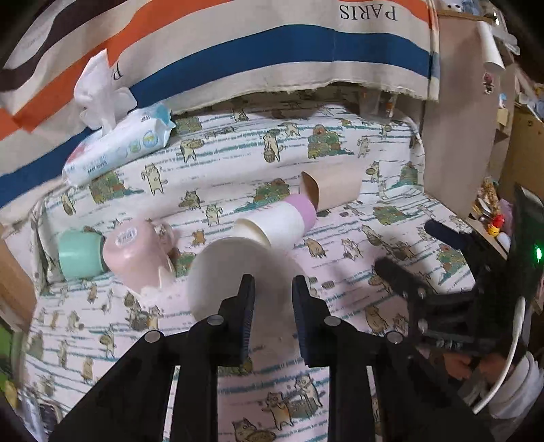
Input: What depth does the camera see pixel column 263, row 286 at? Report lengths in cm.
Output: about 13.4 cm
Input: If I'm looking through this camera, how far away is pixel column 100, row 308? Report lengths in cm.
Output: about 23.0 cm
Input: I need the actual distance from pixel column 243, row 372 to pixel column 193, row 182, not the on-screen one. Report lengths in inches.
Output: about 10.8 in
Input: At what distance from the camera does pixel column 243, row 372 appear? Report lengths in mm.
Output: about 179 mm
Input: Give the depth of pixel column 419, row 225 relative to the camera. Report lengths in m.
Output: about 0.335 m
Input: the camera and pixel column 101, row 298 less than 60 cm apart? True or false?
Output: true
